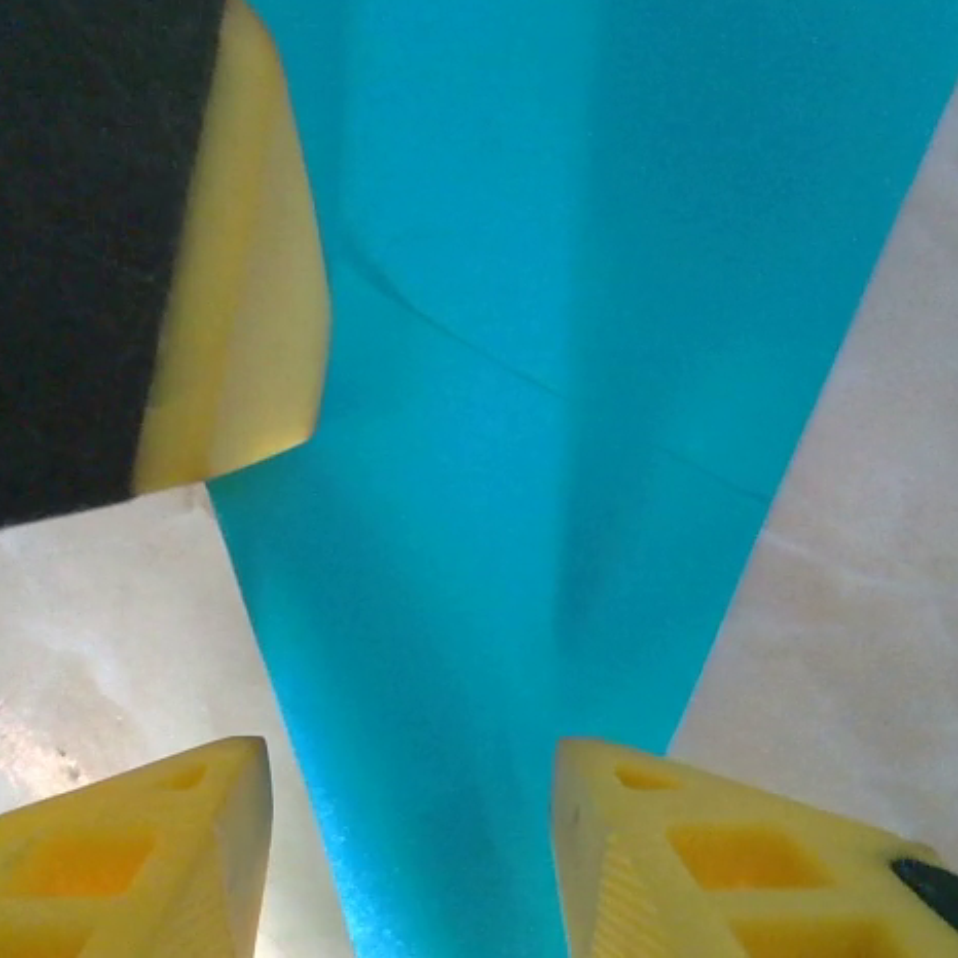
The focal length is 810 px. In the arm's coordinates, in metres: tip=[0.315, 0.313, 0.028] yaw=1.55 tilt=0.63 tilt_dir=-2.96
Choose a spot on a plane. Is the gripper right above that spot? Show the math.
Plane: at (574, 278)
Where the gripper would land: (430, 752)
Gap right in the picture ≈ 0.022 m
Gap up in the picture ≈ 0.065 m
Picture right, in the arm's axes = (cos(yaw), sin(yaw)) = (cos(1.55), sin(1.55)) = (0.021, 1.000)
Picture up, in the arm's axes = (-sin(yaw), cos(yaw)) = (-1.000, 0.021)
Move = gap right · picture right + gap up · picture up = 0.022 · (0.021, 1.000) + 0.065 · (-1.000, 0.021) = (-0.065, 0.023) m
New position = tip + move = (0.315, 0.313) + (-0.065, 0.023) = (0.250, 0.336) m
Distance to move = √((-0.065)² + 0.023²) = 0.069 m
Lined up (within 0.02 m)? 0.069 ≥ 0.02, so no
